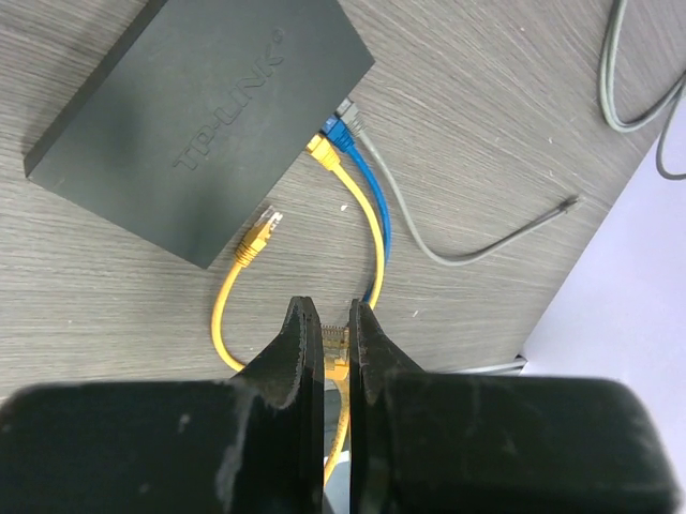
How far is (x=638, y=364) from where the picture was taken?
2.110 feet

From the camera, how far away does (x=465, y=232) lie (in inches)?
17.09

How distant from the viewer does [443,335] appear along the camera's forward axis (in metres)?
0.520

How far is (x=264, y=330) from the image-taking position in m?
0.335

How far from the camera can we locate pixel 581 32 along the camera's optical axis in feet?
1.256

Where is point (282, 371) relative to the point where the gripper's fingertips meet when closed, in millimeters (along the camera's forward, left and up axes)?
(-65, 9, -4)

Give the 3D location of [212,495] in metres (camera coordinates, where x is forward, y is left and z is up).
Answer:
(0.030, 0.009, -0.017)

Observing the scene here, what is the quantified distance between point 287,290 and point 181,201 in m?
0.130

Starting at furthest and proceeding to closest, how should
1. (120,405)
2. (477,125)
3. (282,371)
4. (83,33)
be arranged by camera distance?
(477,125) > (83,33) > (282,371) > (120,405)

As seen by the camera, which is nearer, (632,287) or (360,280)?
(360,280)

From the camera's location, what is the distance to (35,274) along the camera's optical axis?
21.7 centimetres

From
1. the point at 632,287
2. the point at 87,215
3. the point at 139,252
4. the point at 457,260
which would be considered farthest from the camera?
the point at 632,287

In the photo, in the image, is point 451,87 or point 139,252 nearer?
point 139,252

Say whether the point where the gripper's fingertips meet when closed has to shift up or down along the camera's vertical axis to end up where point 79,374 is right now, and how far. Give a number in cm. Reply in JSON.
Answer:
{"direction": "down", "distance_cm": 5.4}

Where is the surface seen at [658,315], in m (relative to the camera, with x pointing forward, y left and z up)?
(0.627, -0.474, -0.085)

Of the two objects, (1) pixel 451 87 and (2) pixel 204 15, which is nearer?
(2) pixel 204 15

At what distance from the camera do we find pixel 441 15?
28.4cm

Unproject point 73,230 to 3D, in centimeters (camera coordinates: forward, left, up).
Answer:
(21.7, 14.1, 1.5)

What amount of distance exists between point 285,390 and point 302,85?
0.191 metres

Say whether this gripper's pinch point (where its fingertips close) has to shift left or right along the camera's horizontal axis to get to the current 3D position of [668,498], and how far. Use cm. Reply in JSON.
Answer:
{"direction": "right", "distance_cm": 2.6}

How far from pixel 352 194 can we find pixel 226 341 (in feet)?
0.478

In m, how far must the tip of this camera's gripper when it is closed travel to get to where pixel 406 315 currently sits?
0.310

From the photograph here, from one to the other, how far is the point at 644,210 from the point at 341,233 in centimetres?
56.8

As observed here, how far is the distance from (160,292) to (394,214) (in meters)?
0.193

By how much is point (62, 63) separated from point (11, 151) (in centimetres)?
4.6

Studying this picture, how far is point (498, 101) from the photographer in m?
0.363

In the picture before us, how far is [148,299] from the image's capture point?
0.262 meters
